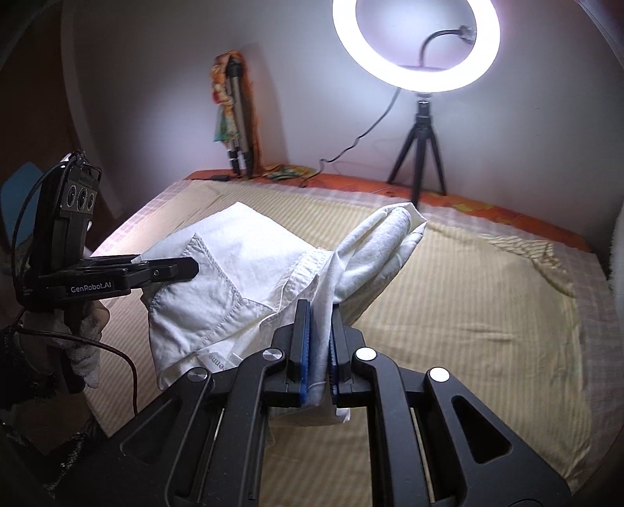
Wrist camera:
how far apart pixel (340,125) and pixel (363,442)
(Unit: mm) Roughly is fine. -> 561 millimetres
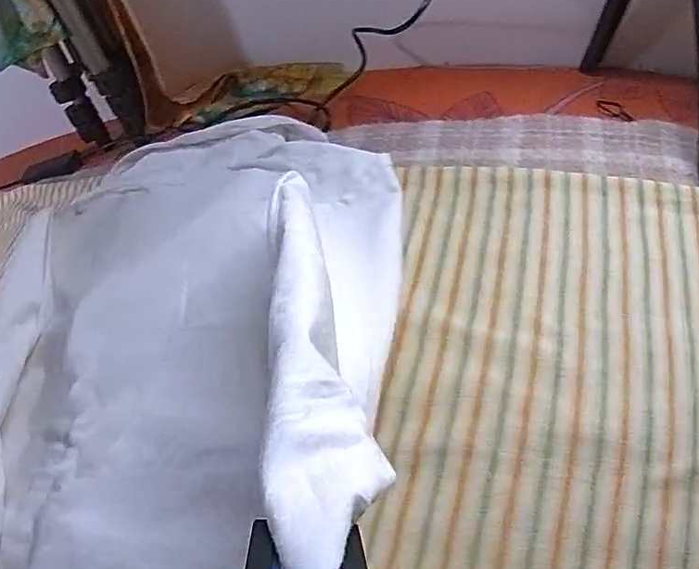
how far apart pixel (17,6) and pixel (120,323)
(Unit: mm) Roughly is fine. -> 273 millimetres
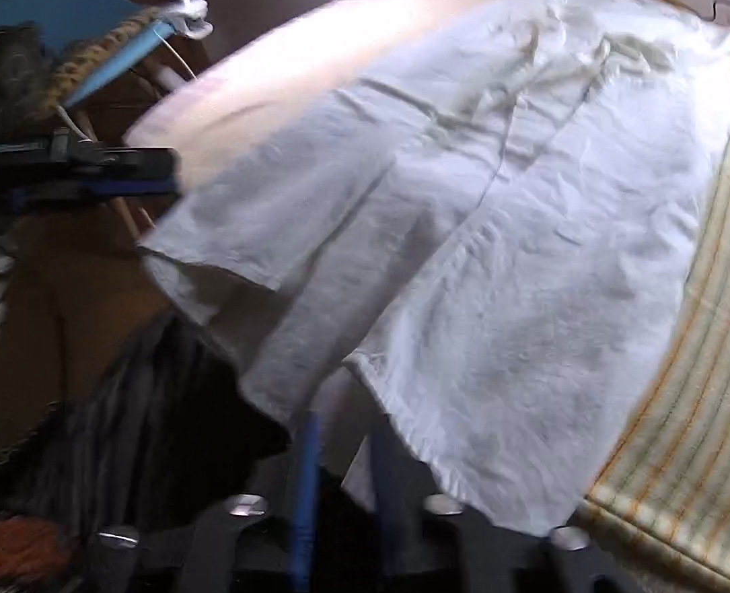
how far apart pixel (185,161) and pixel (252,189)
(Unit: mm) Roughly is fine. -> 142 millimetres
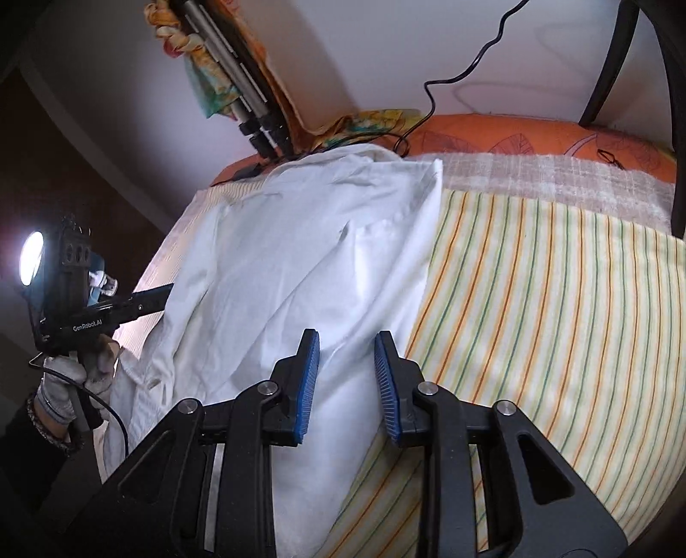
how far apart pixel (180,352) and pixel (446,402)
(Unit: mm) Roughly is fine. -> 215 millimetres
